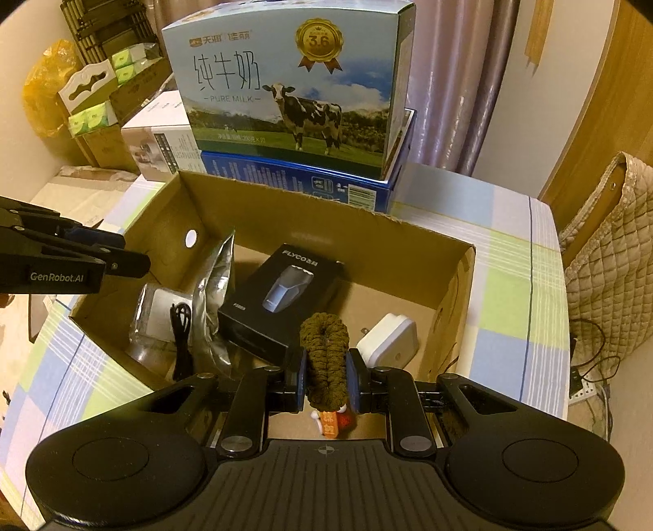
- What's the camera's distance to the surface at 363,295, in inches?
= 14.9
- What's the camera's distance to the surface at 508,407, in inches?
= 2.6
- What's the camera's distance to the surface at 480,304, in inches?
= 14.6
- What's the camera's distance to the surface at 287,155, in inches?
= 14.5
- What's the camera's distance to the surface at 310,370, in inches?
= 4.4
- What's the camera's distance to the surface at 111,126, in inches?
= 32.5
